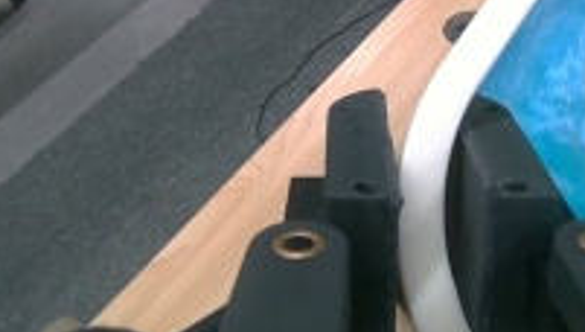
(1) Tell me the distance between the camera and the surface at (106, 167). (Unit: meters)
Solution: 1.46 metres
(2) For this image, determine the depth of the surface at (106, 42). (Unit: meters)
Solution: 1.71 metres
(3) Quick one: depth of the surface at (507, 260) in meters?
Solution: 0.08 metres
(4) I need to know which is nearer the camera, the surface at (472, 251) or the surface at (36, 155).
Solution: The surface at (472, 251)
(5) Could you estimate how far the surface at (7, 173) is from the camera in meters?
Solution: 1.54 metres
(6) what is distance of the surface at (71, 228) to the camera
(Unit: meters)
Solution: 1.39 metres
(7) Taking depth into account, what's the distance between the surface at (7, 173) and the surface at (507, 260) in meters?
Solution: 1.61 metres
